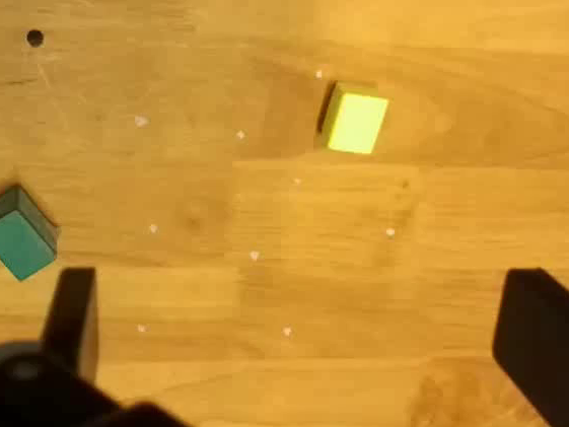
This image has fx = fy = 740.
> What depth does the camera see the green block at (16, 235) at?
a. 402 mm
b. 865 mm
a.
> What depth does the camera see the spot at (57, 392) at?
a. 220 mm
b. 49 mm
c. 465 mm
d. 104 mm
d.
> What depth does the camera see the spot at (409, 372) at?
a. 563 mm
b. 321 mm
a.
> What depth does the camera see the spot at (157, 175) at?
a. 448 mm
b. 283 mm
a.
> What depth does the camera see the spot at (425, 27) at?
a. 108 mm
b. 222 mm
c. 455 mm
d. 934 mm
c.
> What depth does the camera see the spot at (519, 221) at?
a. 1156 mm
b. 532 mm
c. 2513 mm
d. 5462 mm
b.
